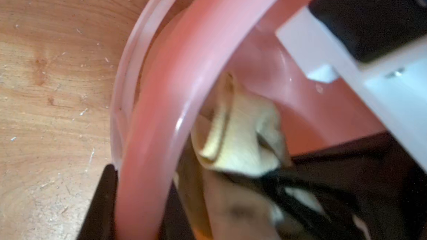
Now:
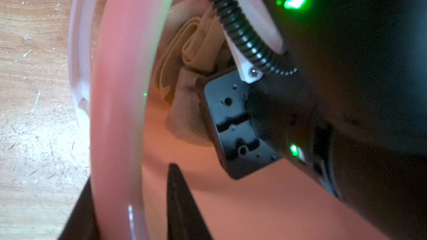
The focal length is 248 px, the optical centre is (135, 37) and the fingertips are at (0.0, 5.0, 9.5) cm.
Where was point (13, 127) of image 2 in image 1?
[67, 188]
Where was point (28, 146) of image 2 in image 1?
[80, 209]
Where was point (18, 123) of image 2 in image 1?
[72, 184]
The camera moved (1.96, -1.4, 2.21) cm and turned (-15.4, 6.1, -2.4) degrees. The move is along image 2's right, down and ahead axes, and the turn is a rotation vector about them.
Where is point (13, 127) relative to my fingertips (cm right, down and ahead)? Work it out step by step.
Same point in image 1: (67, 188)
Lens distortion: small
With the camera's turn undone = (67, 188) rotated by (15.4, -6.1, 2.4) degrees = (43, 108)
Shift in x = 43 - 13 = 30 px
Pixels from centre = 43 - 135 = -92 px
Depth = (focal length * move right - pixels from centre * move ahead) / shift = (248 * 1.96 - (-92) * 2.21) / 30 = (486.08 - (-203.32)) / 30 = 689.4 / 30 = 23.0 cm
Right of the camera ≈ -11.4 cm
Down from the camera ≈ 7.8 cm
Offset = (right, down, depth) - fingertips = (-11.4, 7.8, 23.0) - (0.0, 5.0, 9.5) = (-11.4, 2.8, 13.5) cm
Would closing now pinch that exact spot? no
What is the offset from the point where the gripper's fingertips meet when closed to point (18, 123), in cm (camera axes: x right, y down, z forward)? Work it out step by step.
Same point in image 1: (72, 184)
Lens distortion: small
With the camera's turn undone = (72, 184) rotated by (15.4, -6.1, 2.4) degrees = (47, 105)
Shift in x = 47 - 18 = 29 px
Pixels from centre = 47 - 135 = -88 px
Depth = (focal length * move right - pixels from centre * move ahead) / shift = (248 * 1.96 - (-88) * 2.21) / 29 = (486.08 - (-194.48)) / 29 = 680.56 / 29 = 23.5 cm
Right of the camera ≈ -11.1 cm
Down from the camera ≈ 7.6 cm
Offset = (right, down, depth) - fingertips = (-11.1, 7.6, 23.5) - (0.0, 5.0, 9.5) = (-11.1, 2.6, 14.0) cm
Would closing now pinch that exact spot? no
